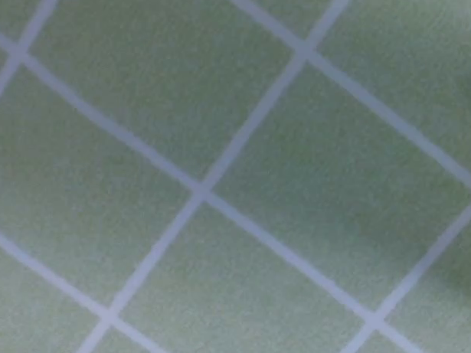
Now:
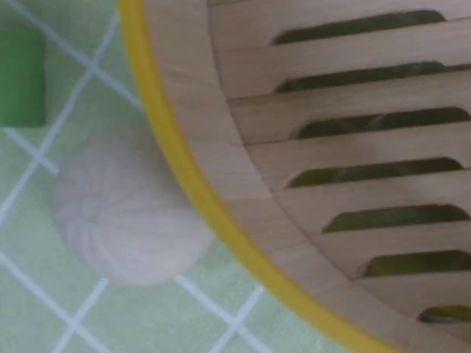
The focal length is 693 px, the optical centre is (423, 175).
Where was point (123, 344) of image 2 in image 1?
out of view
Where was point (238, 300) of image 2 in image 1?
out of view
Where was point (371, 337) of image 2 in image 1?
out of view
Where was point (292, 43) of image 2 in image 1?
out of view
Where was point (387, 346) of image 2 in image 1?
out of view
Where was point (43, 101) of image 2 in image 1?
out of view
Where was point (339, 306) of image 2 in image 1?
out of view
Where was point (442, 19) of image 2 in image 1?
out of view
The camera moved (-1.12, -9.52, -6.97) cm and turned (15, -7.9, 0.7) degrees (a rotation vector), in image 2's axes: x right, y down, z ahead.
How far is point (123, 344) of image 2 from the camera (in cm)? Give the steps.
Match in image 1: out of view, so can't triangulate
Estimated depth ≈ 25.2 cm
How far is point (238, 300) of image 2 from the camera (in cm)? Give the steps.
Match in image 1: out of view, so can't triangulate
Estimated depth ≈ 24.0 cm
